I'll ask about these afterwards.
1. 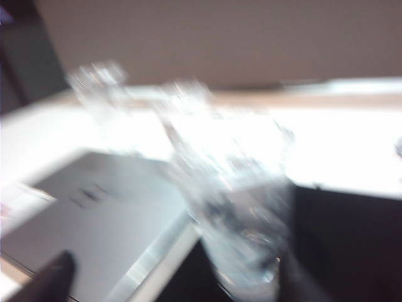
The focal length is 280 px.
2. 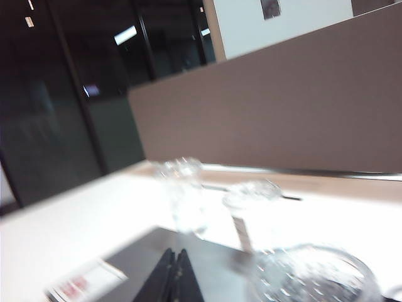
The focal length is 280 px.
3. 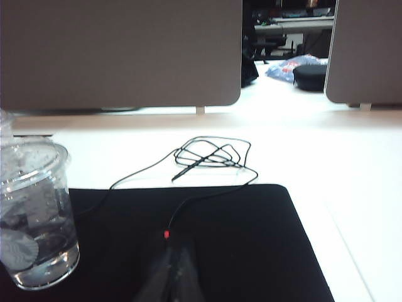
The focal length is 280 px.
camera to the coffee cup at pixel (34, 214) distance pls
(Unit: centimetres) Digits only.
24.6

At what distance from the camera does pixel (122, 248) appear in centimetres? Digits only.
31.6

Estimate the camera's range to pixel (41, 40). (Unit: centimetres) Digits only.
65.1

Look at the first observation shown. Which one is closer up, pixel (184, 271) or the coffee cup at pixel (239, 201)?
coffee cup at pixel (239, 201)

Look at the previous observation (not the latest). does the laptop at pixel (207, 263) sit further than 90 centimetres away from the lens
no

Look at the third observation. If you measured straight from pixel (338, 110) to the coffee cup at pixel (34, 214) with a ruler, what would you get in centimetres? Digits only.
66.7

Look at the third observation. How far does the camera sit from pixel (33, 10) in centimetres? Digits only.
61.9

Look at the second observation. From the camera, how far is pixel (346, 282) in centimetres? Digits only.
20.6

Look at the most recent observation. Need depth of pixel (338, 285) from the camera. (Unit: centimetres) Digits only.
26.7

